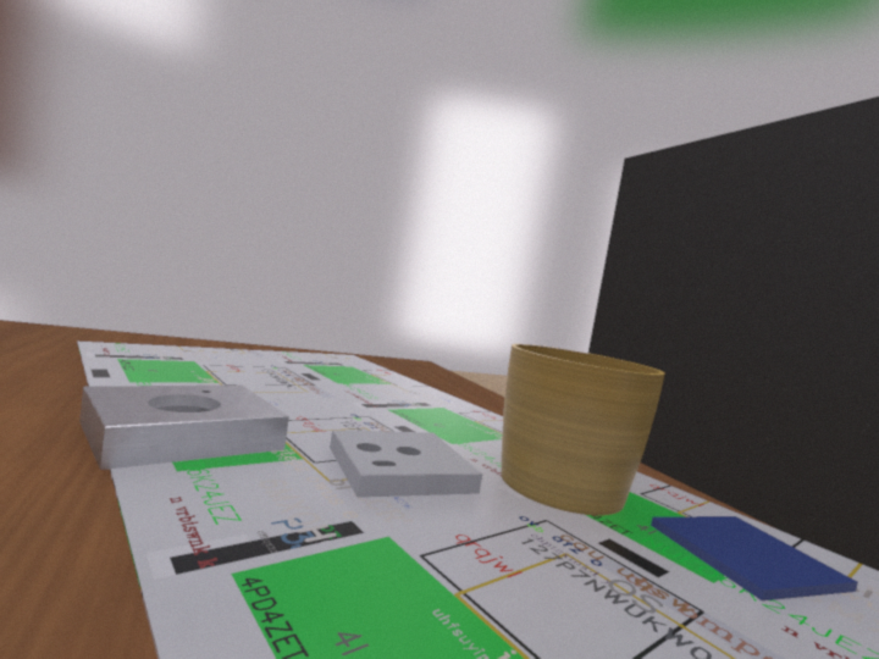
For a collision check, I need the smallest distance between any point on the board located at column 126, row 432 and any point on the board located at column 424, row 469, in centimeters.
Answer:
3
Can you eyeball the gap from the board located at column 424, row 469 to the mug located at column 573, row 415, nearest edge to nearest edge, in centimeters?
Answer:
2
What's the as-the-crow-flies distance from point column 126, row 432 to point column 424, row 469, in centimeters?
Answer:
14
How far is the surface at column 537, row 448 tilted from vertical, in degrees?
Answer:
7
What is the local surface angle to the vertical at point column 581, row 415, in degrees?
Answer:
4
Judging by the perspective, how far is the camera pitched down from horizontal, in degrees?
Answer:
4
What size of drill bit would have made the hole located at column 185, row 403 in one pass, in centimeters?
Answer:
4
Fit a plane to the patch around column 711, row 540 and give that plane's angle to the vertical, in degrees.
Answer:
90
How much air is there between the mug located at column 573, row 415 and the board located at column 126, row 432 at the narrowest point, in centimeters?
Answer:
12
